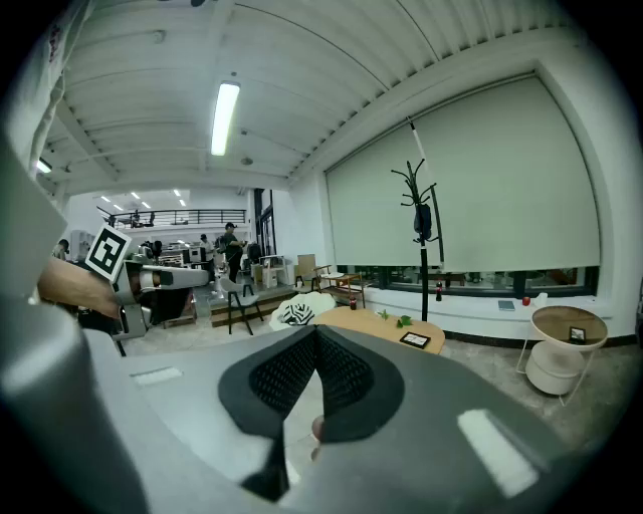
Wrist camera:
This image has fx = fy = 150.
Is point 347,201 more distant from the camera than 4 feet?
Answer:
Yep
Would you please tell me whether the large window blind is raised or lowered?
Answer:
The blind is lowered over most of the window.
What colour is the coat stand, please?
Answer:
Black
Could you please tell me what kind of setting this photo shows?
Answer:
A large indoor room
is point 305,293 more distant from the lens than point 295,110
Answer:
Yep
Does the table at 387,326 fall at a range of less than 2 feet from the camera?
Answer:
Nope
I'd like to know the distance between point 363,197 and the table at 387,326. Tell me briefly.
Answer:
My estimate is 5.6 feet.
